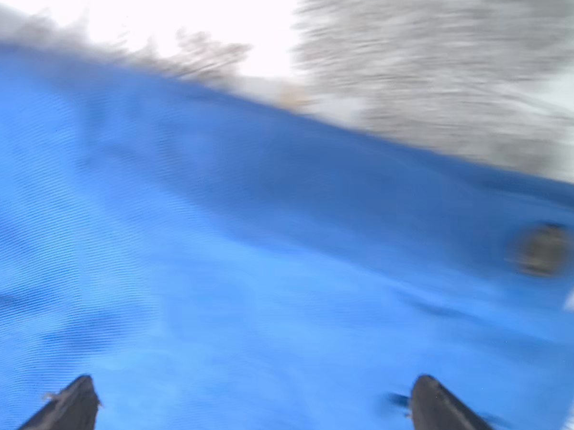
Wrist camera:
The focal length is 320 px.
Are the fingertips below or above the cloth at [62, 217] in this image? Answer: Below.
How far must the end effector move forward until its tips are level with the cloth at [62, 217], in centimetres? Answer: About 6.2 centimetres.
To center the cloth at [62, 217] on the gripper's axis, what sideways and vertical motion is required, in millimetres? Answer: Left: 85 millimetres and up: 22 millimetres.
